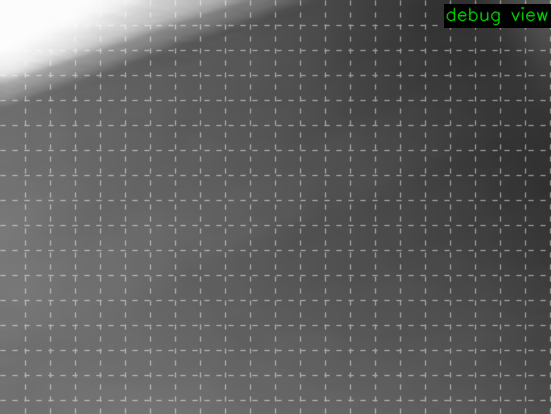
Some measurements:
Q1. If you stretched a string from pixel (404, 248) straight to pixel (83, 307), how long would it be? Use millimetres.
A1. 193 mm

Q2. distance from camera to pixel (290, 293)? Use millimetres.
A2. 465 mm

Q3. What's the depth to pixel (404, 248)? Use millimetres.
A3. 496 mm

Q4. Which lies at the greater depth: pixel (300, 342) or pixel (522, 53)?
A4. pixel (522, 53)

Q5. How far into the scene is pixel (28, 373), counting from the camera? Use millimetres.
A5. 406 mm

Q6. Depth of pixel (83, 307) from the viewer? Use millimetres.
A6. 428 mm

